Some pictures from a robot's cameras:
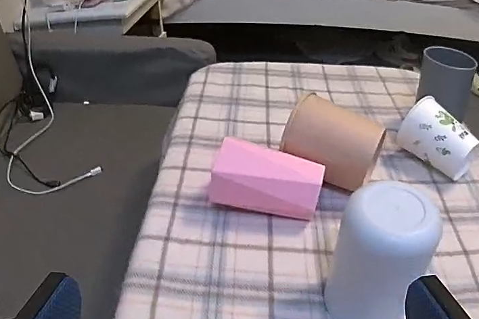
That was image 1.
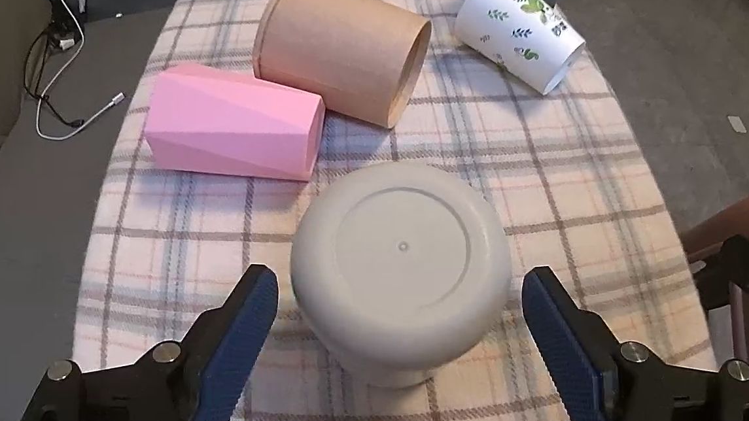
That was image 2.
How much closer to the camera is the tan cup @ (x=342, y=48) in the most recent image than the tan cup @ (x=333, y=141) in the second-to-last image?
17.1 centimetres

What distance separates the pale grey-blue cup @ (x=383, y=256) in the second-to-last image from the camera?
about 24.2 centimetres

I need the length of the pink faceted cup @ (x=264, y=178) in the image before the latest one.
about 9.7 centimetres

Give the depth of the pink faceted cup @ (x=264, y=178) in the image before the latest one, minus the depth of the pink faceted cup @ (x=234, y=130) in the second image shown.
16.4 centimetres

